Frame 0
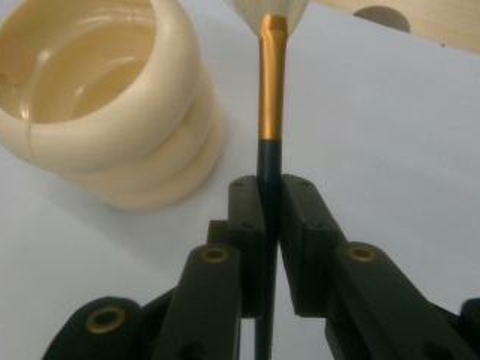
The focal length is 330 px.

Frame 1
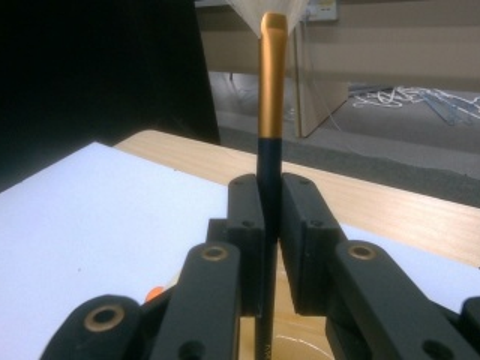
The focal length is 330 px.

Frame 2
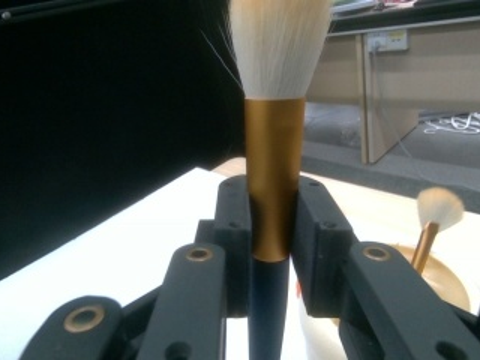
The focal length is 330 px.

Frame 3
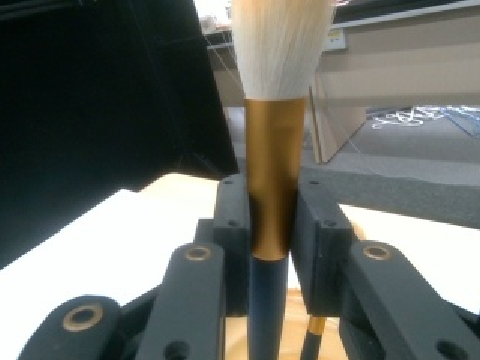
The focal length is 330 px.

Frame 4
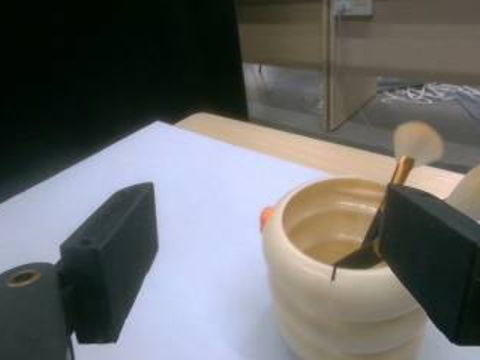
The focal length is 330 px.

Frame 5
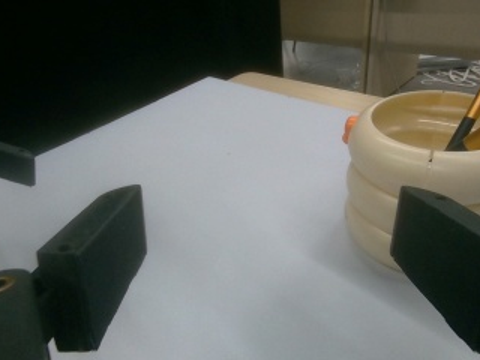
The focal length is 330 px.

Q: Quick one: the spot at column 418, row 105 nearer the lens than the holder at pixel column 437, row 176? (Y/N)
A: N.
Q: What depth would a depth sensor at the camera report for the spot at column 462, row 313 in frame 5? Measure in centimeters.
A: 7.3cm.
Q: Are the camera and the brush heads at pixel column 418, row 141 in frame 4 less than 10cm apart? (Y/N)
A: N.
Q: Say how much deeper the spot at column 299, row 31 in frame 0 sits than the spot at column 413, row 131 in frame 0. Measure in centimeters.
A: 3.8cm.
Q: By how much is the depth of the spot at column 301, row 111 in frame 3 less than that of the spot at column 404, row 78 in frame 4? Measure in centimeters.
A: 132.9cm.
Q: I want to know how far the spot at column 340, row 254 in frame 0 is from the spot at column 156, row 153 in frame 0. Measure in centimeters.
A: 11.2cm.
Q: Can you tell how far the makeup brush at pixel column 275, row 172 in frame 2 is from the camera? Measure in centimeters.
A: 9.0cm.
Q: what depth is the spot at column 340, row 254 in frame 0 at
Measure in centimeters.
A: 6.7cm.
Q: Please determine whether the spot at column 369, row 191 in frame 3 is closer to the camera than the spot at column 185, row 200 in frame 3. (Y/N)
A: N.
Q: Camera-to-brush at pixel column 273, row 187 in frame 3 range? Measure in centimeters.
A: 9.2cm.
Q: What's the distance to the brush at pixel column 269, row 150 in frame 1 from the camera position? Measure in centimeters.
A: 8.5cm.
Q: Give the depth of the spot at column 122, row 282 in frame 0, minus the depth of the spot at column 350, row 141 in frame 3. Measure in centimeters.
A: -164.5cm.
